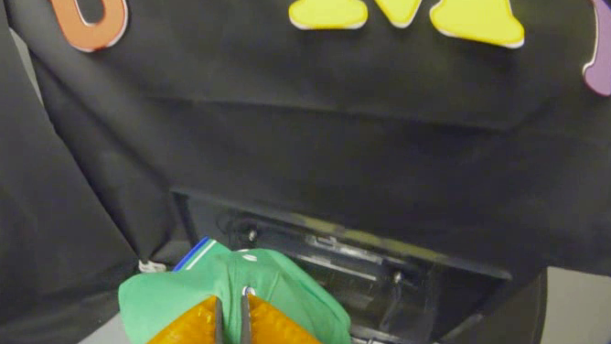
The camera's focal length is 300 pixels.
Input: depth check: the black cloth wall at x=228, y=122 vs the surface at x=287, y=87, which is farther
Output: black cloth wall at x=228, y=122
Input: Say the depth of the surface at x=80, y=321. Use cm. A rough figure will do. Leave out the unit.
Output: 87
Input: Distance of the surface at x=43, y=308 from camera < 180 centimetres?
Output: yep
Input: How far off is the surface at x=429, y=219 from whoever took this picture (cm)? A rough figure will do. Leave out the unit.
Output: 60
